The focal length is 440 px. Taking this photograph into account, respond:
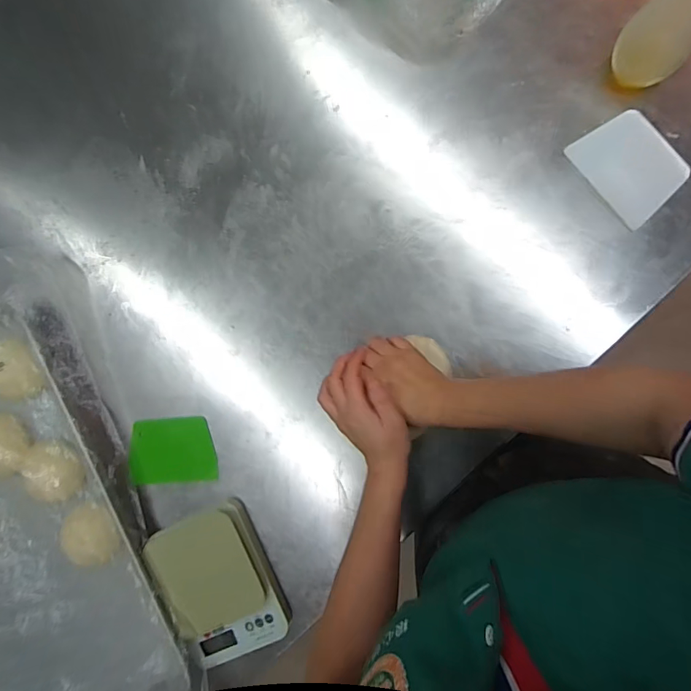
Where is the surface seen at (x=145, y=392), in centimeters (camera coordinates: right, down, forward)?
(-29.1, 6.8, 64.3)

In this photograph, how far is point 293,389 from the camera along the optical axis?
0.61 metres

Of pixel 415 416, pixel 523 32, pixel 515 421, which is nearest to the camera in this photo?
pixel 515 421

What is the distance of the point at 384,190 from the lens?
0.60 m

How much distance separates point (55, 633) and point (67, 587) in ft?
0.24

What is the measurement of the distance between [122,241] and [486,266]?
514 mm

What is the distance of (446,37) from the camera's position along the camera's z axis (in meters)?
0.56

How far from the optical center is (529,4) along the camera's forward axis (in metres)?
0.58

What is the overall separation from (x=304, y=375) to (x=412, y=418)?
18.3 cm

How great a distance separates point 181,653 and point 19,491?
1.082 ft

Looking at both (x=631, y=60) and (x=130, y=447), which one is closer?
(x=631, y=60)

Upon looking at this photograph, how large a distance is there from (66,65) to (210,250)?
370mm

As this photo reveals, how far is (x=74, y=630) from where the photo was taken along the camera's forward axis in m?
0.65

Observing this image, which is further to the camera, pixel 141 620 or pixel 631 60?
pixel 141 620

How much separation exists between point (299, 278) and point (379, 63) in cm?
30.7

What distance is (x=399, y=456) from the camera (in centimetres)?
48.0

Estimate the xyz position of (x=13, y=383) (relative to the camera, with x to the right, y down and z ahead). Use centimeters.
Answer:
(-46.8, 5.3, 62.2)

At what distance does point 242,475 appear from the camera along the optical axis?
2.041ft

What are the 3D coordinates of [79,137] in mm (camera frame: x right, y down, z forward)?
(-399, -312, 662)

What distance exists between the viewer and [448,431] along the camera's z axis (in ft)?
1.93

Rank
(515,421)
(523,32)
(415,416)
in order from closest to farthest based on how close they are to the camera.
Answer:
1. (515,421)
2. (415,416)
3. (523,32)

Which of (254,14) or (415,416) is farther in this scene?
(254,14)

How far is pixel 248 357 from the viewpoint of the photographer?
2.026 feet
